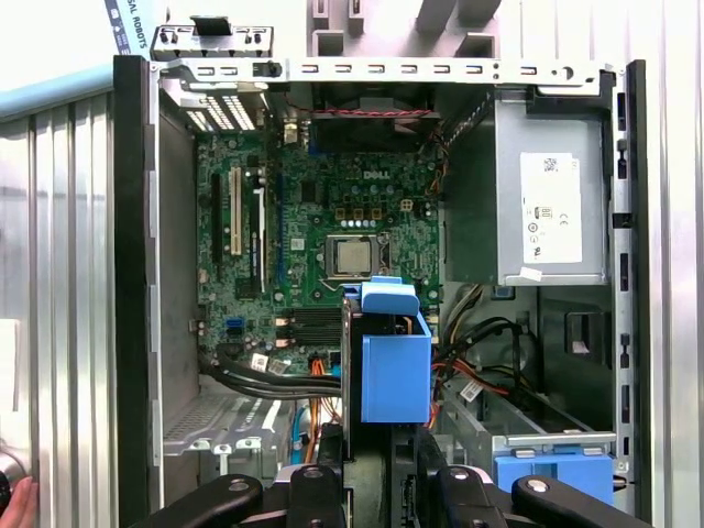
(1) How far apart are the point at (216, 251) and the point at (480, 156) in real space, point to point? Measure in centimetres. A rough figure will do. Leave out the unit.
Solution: 26
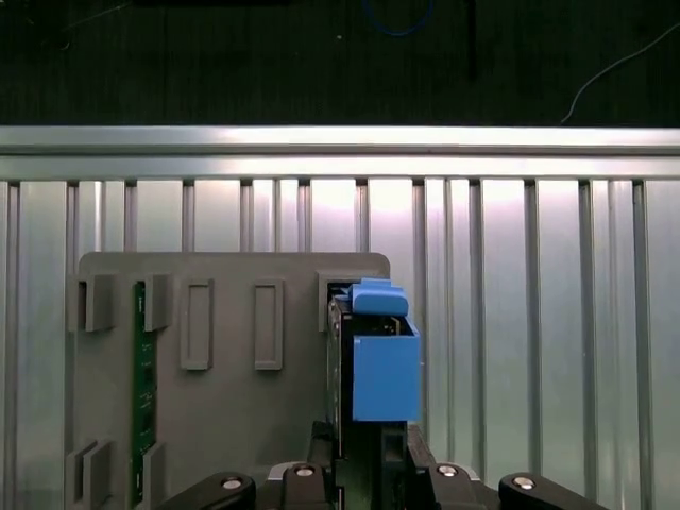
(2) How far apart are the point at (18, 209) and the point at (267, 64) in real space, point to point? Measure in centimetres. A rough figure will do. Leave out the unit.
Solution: 94
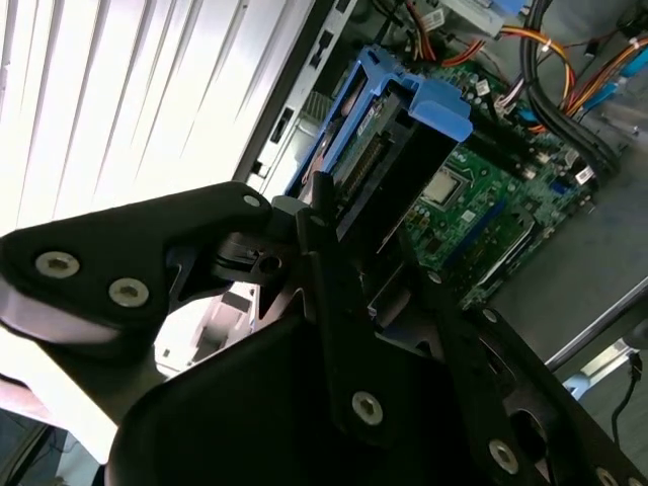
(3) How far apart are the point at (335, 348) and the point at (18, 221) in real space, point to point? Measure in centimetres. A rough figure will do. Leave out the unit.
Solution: 59
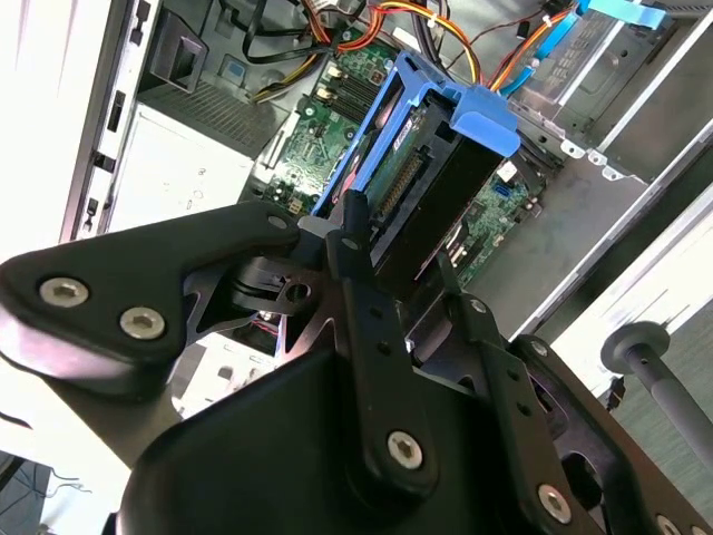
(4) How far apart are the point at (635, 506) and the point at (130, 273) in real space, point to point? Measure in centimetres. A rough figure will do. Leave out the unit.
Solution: 10
